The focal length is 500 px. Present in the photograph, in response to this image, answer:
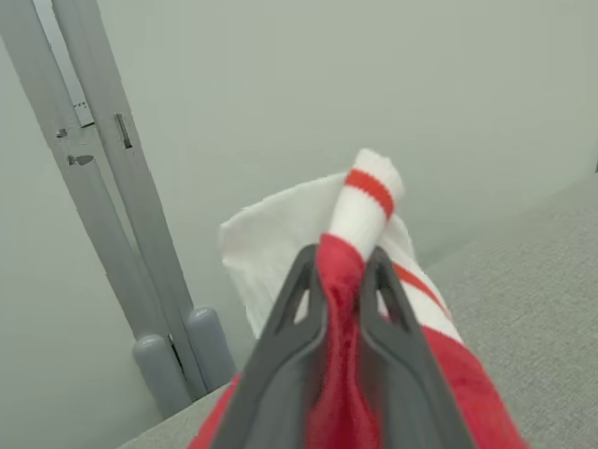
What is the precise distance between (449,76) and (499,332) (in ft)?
1.520

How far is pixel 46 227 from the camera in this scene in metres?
0.498

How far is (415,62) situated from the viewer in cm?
66.5

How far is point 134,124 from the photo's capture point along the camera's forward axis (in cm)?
50.8

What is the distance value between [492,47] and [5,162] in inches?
25.90

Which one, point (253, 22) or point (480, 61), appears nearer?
point (253, 22)

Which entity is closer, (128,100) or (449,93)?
(128,100)

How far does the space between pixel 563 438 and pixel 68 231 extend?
0.468m

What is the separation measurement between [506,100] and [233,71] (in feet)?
1.600

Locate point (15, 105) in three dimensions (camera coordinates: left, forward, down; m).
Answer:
(0.250, 0.448, -0.105)

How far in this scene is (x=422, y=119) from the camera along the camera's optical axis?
711 millimetres

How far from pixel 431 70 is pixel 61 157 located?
0.485 metres

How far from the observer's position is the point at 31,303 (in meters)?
0.516

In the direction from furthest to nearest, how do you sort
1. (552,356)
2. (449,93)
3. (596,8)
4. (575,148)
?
(575,148)
(596,8)
(449,93)
(552,356)

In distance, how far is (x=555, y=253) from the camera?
435 mm

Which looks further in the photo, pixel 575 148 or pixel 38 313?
pixel 575 148

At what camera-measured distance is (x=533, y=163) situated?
35.60 inches

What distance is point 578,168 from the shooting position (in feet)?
3.245

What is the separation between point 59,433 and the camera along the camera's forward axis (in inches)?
23.06

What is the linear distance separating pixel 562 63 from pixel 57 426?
94.2 centimetres

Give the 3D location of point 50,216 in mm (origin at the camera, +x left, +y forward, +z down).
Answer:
(244, 496, -7)

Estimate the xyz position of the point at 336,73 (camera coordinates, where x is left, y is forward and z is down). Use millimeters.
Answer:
(-47, 608, -186)

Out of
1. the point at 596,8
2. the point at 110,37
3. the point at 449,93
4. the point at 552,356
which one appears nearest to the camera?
the point at 552,356
